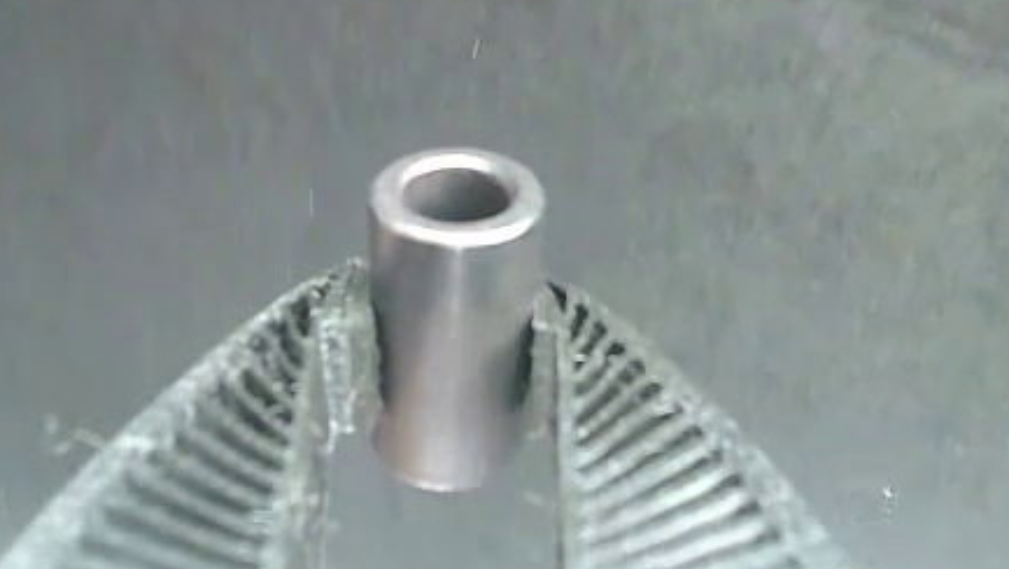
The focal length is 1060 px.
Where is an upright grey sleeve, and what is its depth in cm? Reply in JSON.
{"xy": [457, 269], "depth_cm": 11.5}
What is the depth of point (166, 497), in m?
0.092
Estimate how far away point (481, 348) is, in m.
0.120
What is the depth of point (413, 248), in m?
0.115
